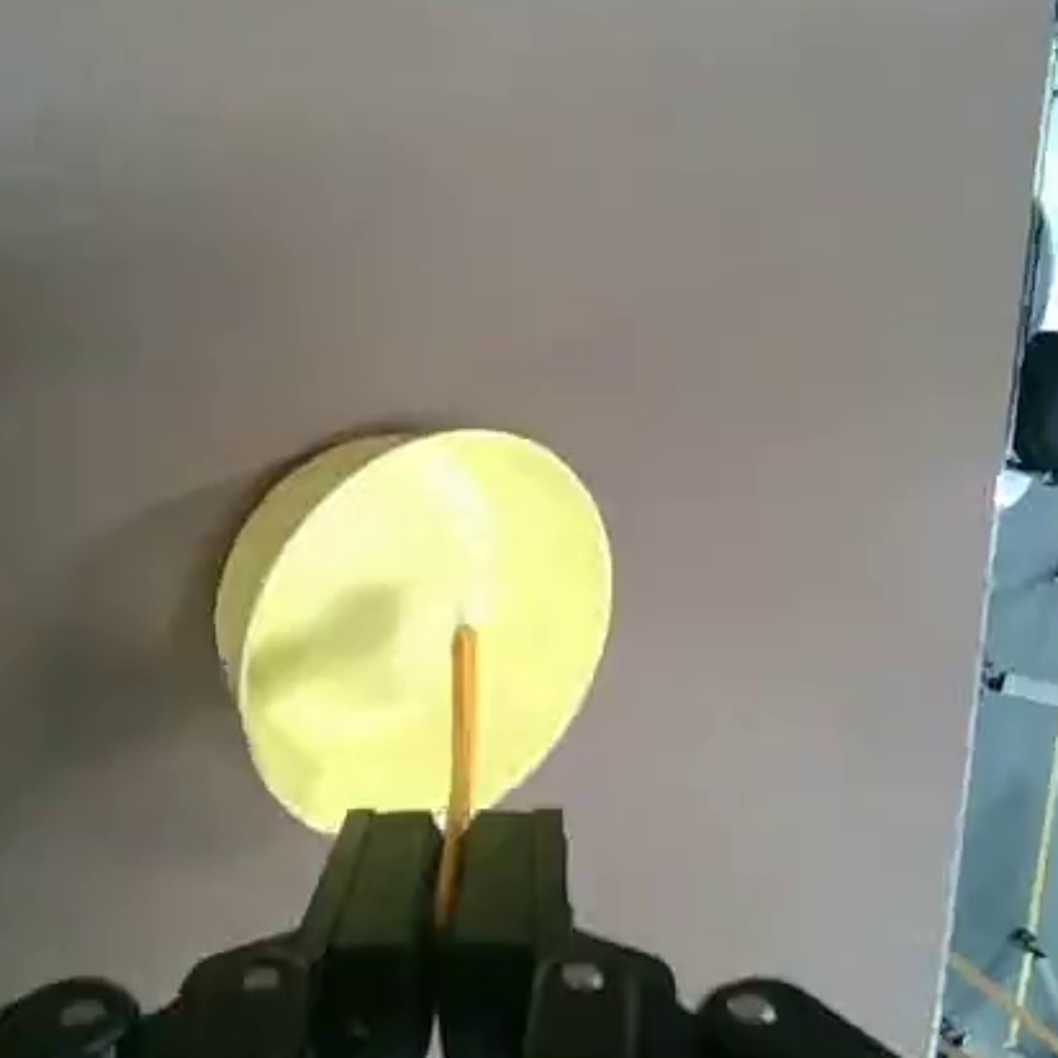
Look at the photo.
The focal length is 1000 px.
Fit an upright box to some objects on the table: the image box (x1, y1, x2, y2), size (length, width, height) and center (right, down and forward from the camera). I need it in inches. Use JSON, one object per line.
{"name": "yellow bowl", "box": [216, 431, 611, 832], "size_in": [4.5, 4.4, 1.7], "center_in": [-1.5, 1.0, 11.2]}

